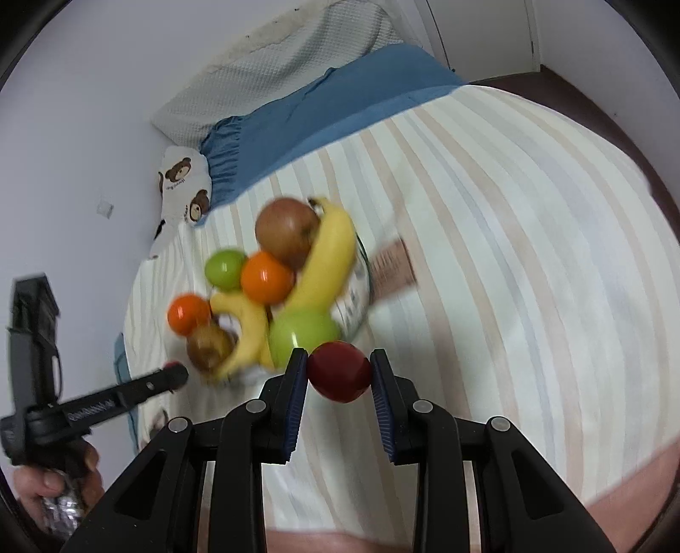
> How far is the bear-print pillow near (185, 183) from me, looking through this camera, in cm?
102 centimeters.
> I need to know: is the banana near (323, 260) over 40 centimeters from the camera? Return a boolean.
False
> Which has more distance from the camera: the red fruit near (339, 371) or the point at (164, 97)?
The point at (164, 97).
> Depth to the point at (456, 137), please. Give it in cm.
22 centimeters.
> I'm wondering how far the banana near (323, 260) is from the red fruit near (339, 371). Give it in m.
0.12 meters.
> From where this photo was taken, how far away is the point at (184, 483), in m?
0.04 meters.
